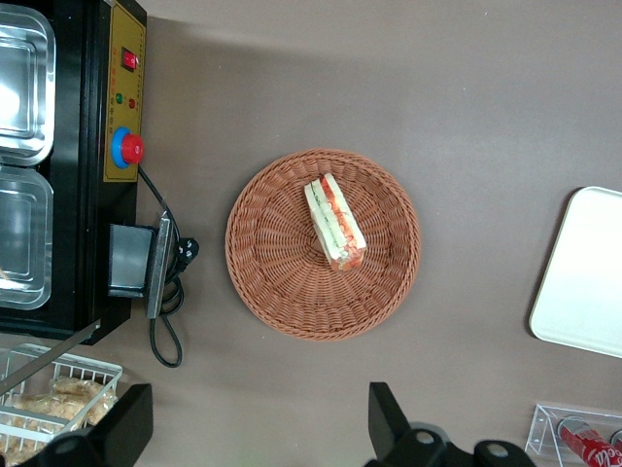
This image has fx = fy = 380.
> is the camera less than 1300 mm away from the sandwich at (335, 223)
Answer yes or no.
yes
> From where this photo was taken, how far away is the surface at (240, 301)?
634 mm
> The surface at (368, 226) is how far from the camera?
597 mm
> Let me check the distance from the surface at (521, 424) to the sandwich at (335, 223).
509 mm
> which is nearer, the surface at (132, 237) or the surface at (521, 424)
the surface at (132, 237)
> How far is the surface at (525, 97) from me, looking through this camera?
582 mm
